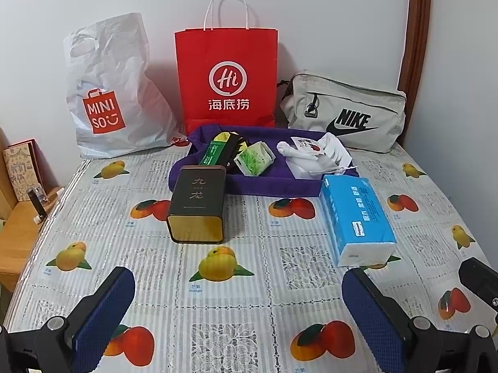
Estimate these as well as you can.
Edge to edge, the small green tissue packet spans 2 inches.
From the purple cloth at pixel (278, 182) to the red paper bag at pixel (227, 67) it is 11 inches.
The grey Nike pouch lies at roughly 22 inches from the camera.
